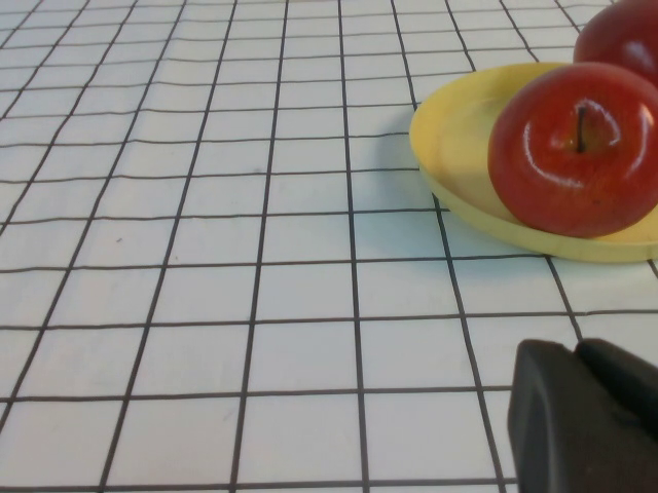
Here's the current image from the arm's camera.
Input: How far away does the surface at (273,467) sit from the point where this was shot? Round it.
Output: Approx. 9 inches
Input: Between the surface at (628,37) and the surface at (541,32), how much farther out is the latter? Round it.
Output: Approx. 7 inches
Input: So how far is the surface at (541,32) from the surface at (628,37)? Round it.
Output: Approx. 7 inches
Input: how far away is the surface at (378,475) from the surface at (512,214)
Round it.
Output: Approx. 6 inches
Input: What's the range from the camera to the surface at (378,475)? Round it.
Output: Approx. 9 inches
